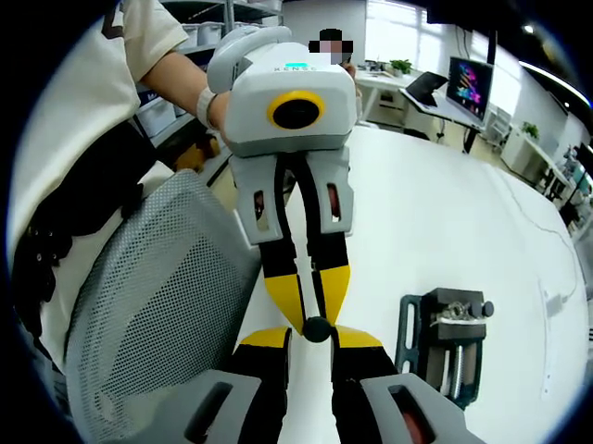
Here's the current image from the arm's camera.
What's the camera's distance to point <317, 376> (cm)? Round it. Digits only.
17

What's the depth to point <170, 376> (cm)? Round it. Digits only.
14

Point <182, 240> is how far from point <408, 261> (cm)? Round it. Digits only.
28

At what distance from the camera does point <182, 240> appear (cm)? Round it. Digits only.
18

Compute the norm of the vector from point <448, 367> to point <411, 108>. Measure in cm. Round it. Digits only.
307

Which one is more distant from the lens: point <408, 261> or point <374, 305>?
point <408, 261>

depth check: point <448, 367> beyond point <411, 108>?
no

